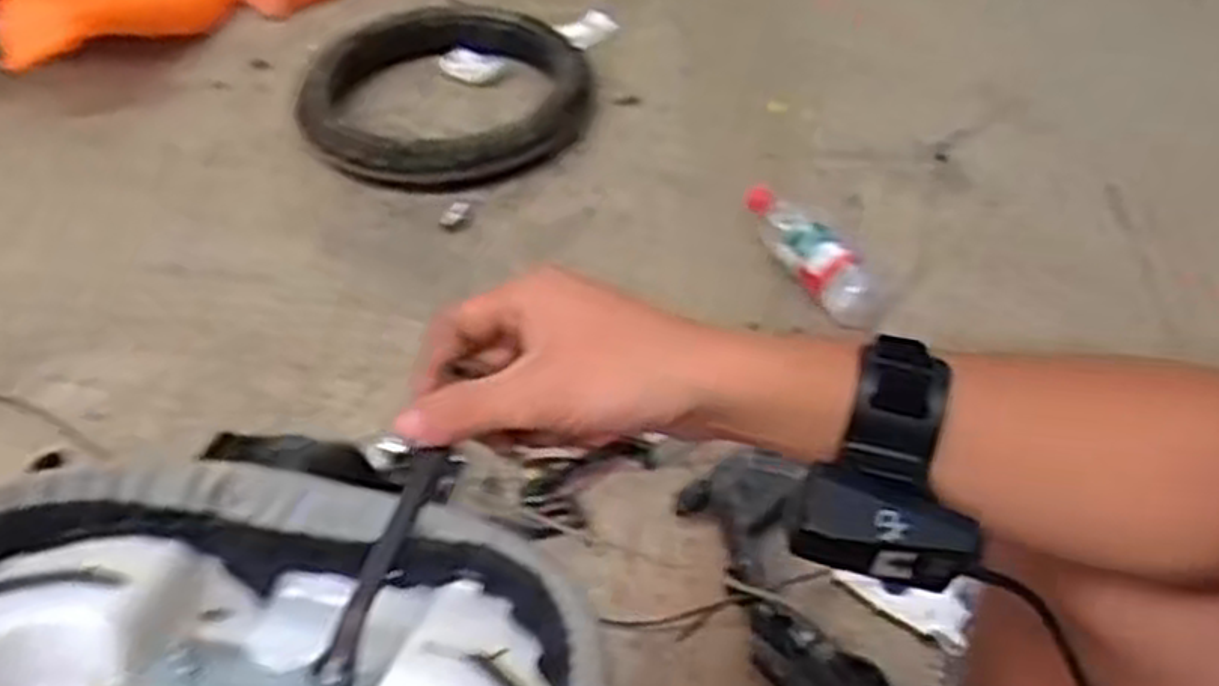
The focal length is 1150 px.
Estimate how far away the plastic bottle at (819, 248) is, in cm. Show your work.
Opposite edges: (750, 188), (873, 320)
Actual size ~ 20.1 cm
Apparent size = sqrt((873 - 750)**2 + (320 - 188)**2) = 180 px
Depth = focal length * actual size / apparent size = 1150 * 20.1 / 180 = 128.4 cm
